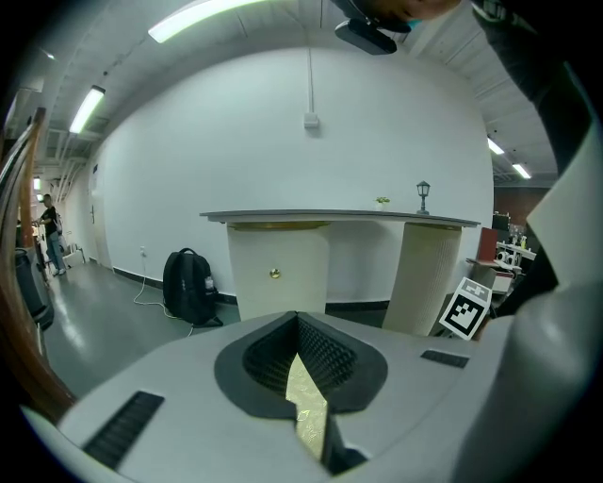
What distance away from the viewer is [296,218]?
1.016ft

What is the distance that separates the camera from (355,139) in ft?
2.519

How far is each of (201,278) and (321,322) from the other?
39.98 inches

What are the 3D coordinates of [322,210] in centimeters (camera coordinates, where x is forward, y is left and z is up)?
(30.9, -5.4, 6.7)

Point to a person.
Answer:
(48,231)

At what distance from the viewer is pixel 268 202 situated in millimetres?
894

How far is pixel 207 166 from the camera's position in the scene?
0.863 metres

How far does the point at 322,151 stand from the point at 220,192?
2.446 ft

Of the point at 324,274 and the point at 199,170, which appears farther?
the point at 199,170

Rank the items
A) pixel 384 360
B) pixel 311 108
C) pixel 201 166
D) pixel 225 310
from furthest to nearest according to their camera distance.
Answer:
pixel 225 310 > pixel 201 166 > pixel 311 108 > pixel 384 360

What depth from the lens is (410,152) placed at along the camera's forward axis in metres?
0.748

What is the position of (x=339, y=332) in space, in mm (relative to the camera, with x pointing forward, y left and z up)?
(74, -24, -54)

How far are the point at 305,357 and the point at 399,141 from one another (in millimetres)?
1221

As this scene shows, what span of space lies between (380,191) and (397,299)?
675 millimetres

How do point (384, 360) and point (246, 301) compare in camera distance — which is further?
point (246, 301)

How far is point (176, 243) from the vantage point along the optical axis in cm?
100.5

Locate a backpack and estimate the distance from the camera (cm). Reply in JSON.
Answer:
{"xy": [189, 287], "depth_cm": 75.5}

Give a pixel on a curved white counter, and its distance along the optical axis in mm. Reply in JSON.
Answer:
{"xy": [338, 216], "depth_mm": 334}

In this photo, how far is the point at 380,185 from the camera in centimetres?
82.0

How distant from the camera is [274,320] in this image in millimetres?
92
